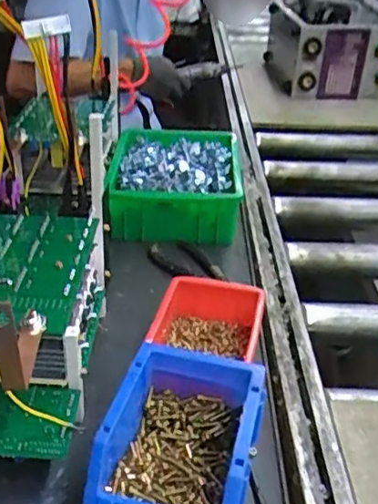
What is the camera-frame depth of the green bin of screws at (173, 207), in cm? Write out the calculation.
Opposite edges: (105, 187), (243, 187)
True size across the line of sight ≈ 19.6 cm
Size in pixels = 243 − 105 = 138 px
Focal length ≈ 620 px
Depth = focal length × true size / size in pixels = 620 × 19.6 / 138 = 88.1 cm
